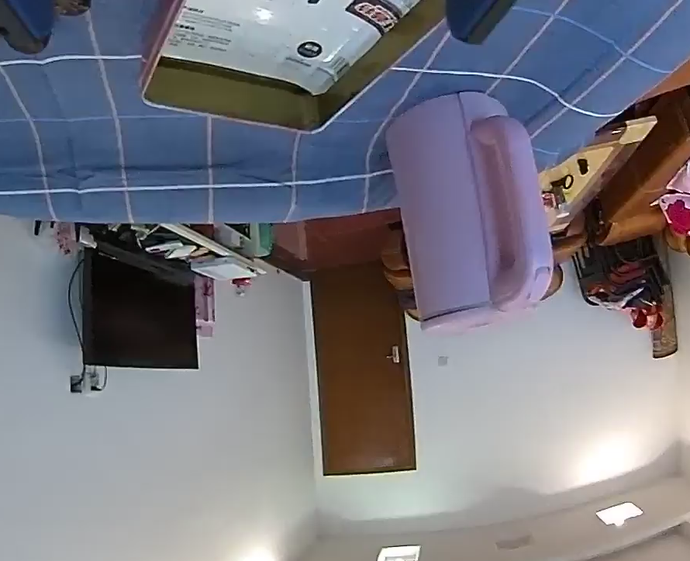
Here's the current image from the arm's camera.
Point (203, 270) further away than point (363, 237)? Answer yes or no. No
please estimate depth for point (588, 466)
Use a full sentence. Point (588, 466) is at a depth of 12.6 feet.
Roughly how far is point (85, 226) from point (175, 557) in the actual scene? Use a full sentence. The straight-line distance between point (85, 226) and point (175, 557) is 5.8 feet.
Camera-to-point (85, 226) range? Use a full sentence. Along the camera's viewing axis, point (85, 226) is 4.7 feet out.
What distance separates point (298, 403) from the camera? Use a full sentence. From where the picture was taken, point (298, 403) is about 13.6 feet away.
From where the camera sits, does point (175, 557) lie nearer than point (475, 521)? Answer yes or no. Yes
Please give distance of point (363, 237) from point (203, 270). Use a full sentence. In the real scene, point (363, 237) and point (203, 270) are separated by 5.6 feet, point to point.
